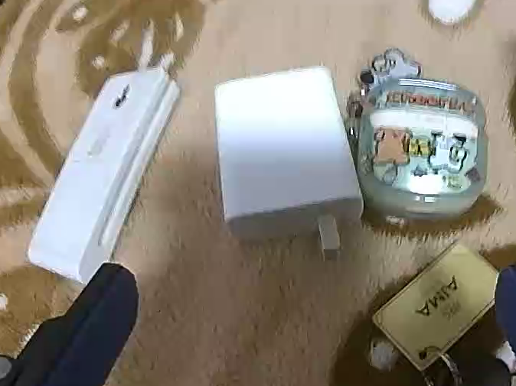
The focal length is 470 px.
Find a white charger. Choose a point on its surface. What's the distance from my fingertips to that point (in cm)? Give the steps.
Where the fingertips would meet: pixel (316, 259), depth ≈ 13.1 cm
White charger: pixel (283, 162), depth ≈ 18.1 cm
Ahead = object depth − fingertip depth = 18.1 − 13.1 = 5.0 cm
Right of the fingertips ≈ -1.3 cm
Down from the fingertips ≈ -2.5 cm
Total distance = √(ahead² + right² + down²) = √(5.0² + (-1.3)² + (-2.5)²) = 5.7 cm
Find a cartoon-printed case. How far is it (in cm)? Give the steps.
Position in the image: (421, 152)
Edge pixels: (351, 137), (485, 130)
Size in pixels = √((485 − 351)² + (137 − 130)²) = 134 px
Actual size ≈ 5.6 cm
Depth = focal length × actual size / size in pixels = 470 × 5.6 / 134 = 19.6 cm
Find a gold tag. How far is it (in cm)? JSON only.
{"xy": [436, 305], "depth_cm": 17.2}
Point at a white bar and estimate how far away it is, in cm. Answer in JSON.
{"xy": [105, 185], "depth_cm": 19.3}
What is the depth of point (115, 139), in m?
0.207
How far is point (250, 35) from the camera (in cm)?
25.0
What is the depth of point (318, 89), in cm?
19.7
